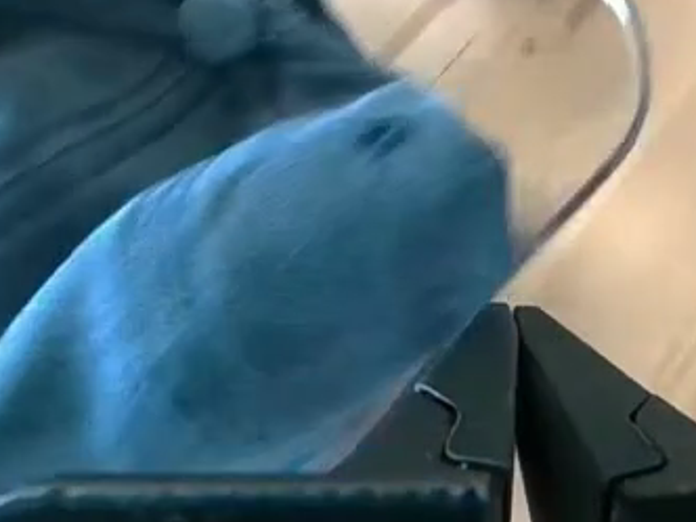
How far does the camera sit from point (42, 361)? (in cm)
~10.9 cm

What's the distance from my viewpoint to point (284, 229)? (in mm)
~104 mm

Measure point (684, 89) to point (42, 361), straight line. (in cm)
~21.8 cm

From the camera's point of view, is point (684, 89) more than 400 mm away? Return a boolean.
False

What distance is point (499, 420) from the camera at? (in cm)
~6.8 cm

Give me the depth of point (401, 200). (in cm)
~10.4 cm

